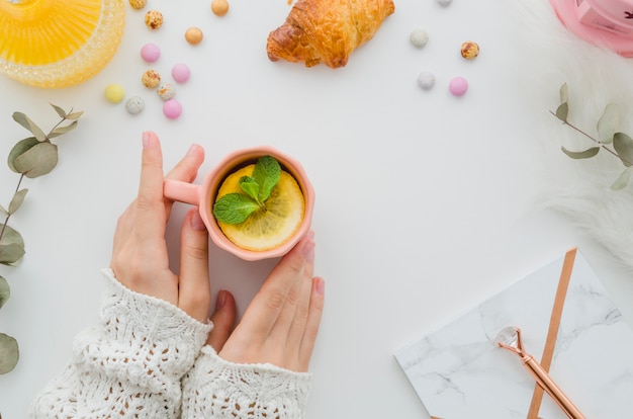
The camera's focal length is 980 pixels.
The pink ceramic mug @ [213, 184] sits 74 cm from the camera.
The camera is separated from point [207, 292] by 79 cm.
The range from the camera to point [69, 122] is 81 cm.
The actual distance between the lemon slice @ [267, 219] and the pink ceramic mug @ [213, 184] is close to 5 cm.
The photo places the lemon slice @ [267, 219] at a depth of 75 cm.
In this image, the depth of point [428, 126] is roughly 81 cm.
The distance between the camera and point [169, 96] comes out to 80 cm.
